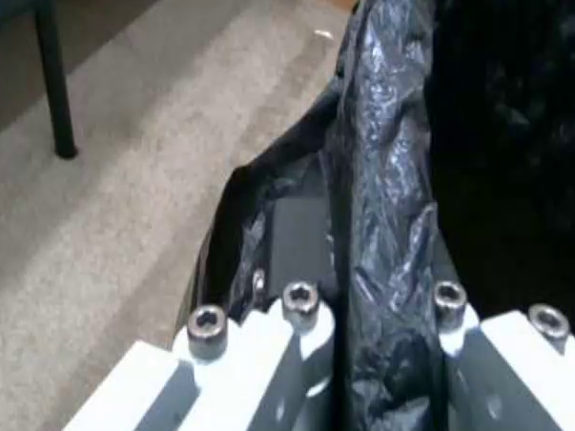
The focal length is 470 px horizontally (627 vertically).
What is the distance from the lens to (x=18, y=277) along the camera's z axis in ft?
1.72

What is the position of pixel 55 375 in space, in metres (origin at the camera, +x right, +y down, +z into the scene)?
(-0.229, 0.118, 0.471)

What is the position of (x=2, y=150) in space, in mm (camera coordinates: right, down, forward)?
(-383, -67, 632)

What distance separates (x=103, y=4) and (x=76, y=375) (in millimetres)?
609

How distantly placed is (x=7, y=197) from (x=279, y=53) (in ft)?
1.63

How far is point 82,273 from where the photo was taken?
21.37 inches

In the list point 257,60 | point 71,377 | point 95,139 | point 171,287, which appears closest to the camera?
point 71,377

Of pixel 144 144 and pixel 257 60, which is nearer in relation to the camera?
pixel 144 144

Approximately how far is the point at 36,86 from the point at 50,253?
272mm

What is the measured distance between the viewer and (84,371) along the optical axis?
478 millimetres

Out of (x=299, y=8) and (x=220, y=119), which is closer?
(x=220, y=119)

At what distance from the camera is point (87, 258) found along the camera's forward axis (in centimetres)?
55.4

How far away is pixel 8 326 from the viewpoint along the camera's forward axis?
490 millimetres

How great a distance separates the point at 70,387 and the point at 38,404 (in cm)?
2.8

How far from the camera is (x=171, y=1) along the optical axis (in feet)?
3.08

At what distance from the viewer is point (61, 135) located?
0.63m

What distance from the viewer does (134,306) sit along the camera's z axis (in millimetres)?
531
